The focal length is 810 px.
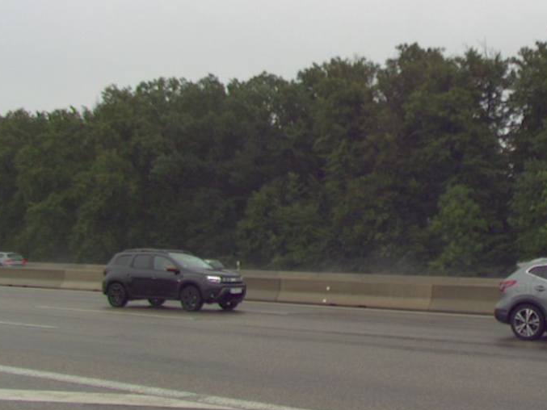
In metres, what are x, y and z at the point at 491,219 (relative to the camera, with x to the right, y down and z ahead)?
(19.67, 1.20, 70.75)

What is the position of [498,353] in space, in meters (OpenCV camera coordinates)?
(3.61, 2.31, 12.55)

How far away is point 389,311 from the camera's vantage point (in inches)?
969

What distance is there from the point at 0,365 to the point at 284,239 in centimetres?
6860

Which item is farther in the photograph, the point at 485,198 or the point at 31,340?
the point at 485,198

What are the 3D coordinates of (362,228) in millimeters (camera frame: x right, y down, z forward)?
(8059, 2086, 71355)

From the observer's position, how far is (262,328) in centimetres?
1695

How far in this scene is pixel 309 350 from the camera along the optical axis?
1263 cm

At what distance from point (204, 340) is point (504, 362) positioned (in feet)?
17.8

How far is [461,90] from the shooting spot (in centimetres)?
7446

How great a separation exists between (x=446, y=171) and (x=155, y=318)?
55.8 meters

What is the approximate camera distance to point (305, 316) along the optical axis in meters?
21.3

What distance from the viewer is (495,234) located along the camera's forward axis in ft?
241

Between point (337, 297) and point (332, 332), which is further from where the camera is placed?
point (337, 297)

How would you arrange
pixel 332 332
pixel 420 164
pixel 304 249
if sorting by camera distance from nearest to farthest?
1. pixel 332 332
2. pixel 420 164
3. pixel 304 249

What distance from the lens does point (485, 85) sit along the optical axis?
7525cm

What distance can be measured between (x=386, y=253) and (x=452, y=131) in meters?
13.2

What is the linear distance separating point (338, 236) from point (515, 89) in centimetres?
2148

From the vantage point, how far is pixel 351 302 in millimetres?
25588

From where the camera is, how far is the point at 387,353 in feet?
40.4

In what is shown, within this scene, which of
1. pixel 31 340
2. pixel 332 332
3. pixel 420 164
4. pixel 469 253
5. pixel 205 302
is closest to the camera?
pixel 31 340

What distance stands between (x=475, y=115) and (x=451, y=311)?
166 ft

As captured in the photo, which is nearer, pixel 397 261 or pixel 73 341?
pixel 73 341
